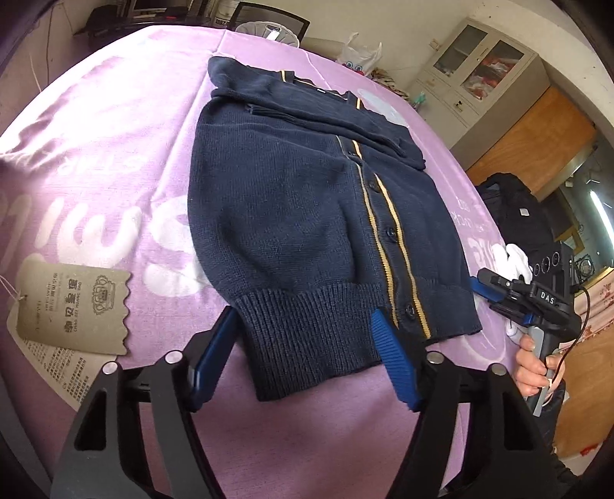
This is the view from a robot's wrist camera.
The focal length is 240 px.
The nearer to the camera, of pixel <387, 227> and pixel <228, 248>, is pixel <228, 248>.
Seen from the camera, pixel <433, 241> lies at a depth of 0.233 metres.
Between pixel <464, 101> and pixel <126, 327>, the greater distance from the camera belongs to pixel <464, 101>.
